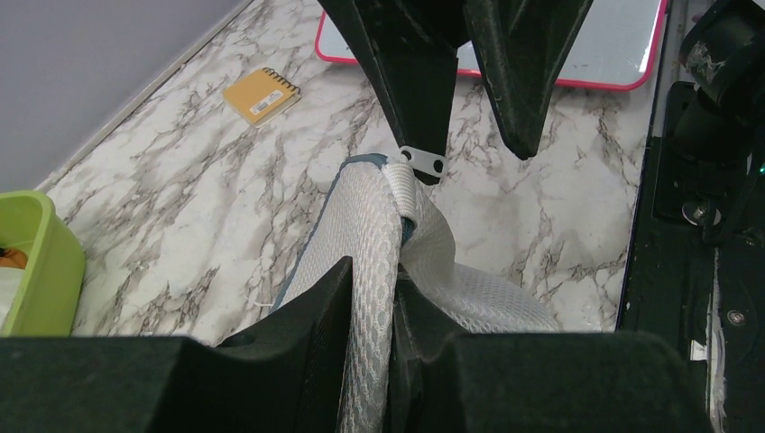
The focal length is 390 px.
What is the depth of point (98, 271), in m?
0.443
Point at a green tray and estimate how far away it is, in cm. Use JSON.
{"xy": [41, 304], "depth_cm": 35.5}
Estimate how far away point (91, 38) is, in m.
0.575
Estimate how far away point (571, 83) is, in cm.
44.6
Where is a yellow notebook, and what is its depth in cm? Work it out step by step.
Position in the image: (262, 95)
Endpoints: (237, 111), (285, 79)
Size in pixels = sqrt((285 - 237)**2 + (111 - 79)**2) = 58 px
Real size ~ 8.4 cm
Depth = focal length * real size / size in pixels = 390 * 8.4 / 58 = 56.5 cm
